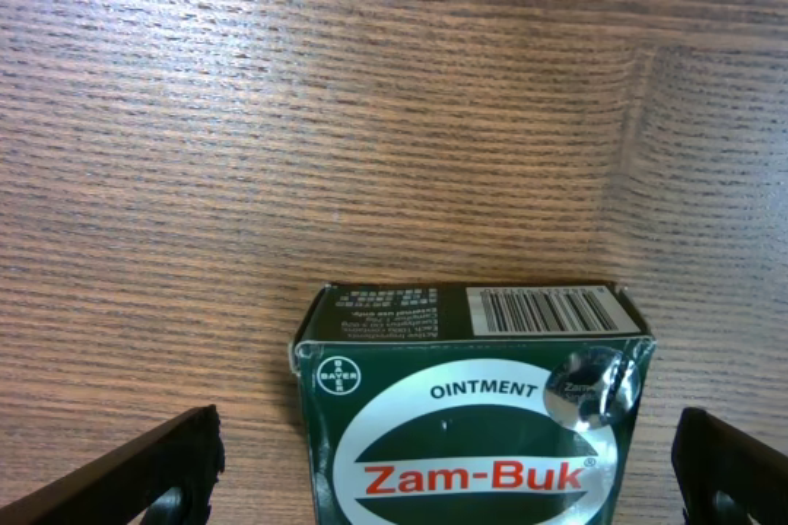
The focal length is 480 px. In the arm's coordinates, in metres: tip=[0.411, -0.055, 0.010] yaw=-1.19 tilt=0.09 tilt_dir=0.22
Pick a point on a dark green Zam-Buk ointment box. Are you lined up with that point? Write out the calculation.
Dark green Zam-Buk ointment box: at (472, 409)
Going straight down, the gripper lands at: (446, 431)
Error right in the image ≈ 0.004 m
Error up in the image ≈ 0.010 m
Image right, in the arm's axes = (cos(yaw), sin(yaw)) = (cos(-1.19), sin(-1.19)) = (0.372, -0.928)
Image up, in the arm's axes = (-sin(yaw), cos(yaw)) = (0.928, 0.372)
Move = error right · image right + error up · image up = 0.004 · (0.372, -0.928) + 0.010 · (0.928, 0.372) = (0.011, 0.000) m
Goal = tip + move = (0.411, -0.055) + (0.011, 0.000) = (0.422, -0.055) m
Length of the move = √(0.011² + 0.000²) = 0.011 m
Lined up (within 0.02 m)? 0.011 < 0.02, so yes
